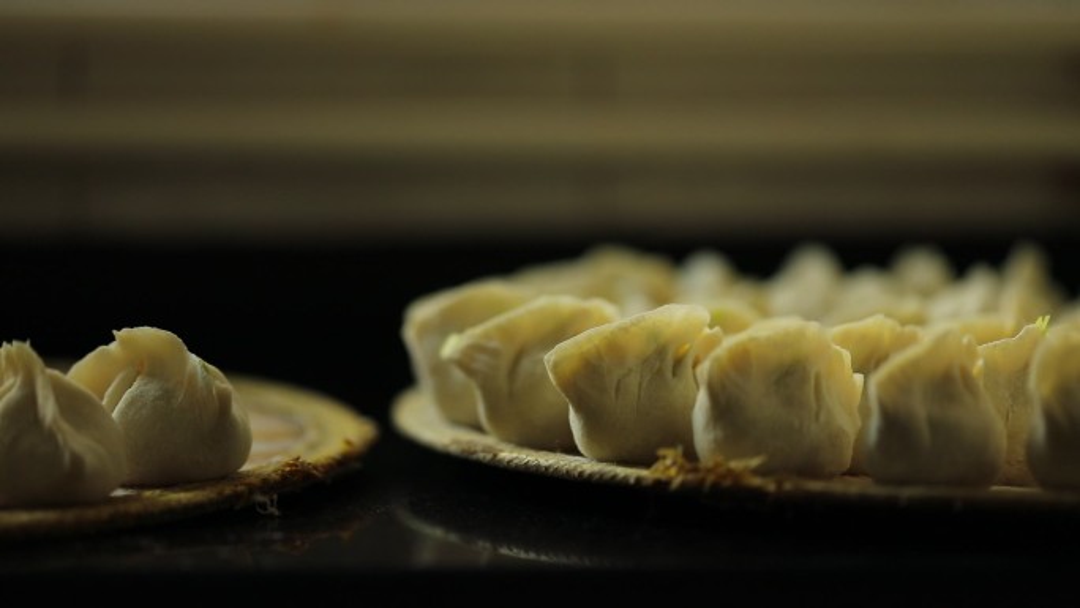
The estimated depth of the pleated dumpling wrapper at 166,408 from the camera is 24.1 in.
